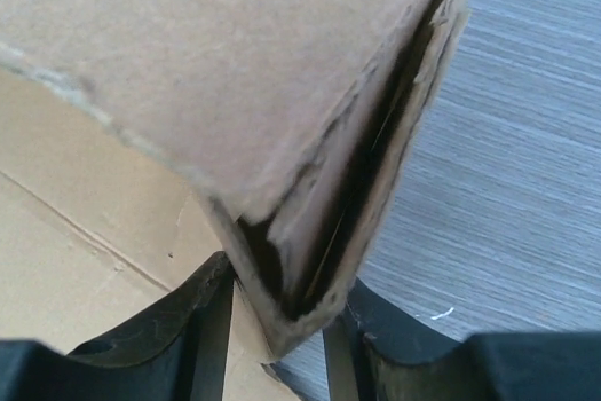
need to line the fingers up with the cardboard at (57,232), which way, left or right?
left
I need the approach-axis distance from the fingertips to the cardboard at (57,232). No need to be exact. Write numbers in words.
seven centimetres
